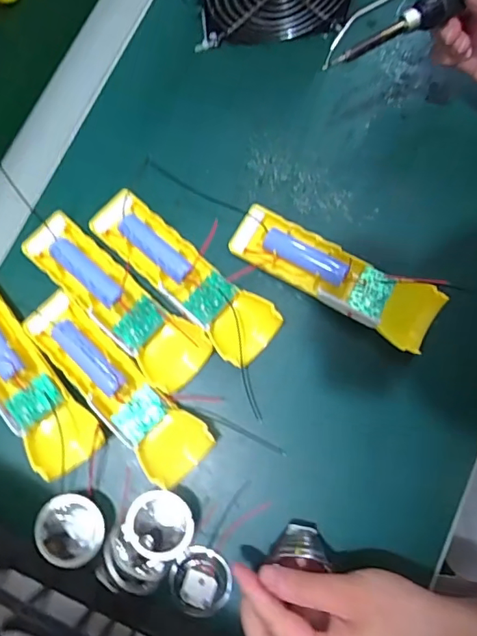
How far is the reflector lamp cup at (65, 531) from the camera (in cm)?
34.3
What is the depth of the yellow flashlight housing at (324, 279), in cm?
38.1
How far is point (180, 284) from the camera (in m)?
0.371
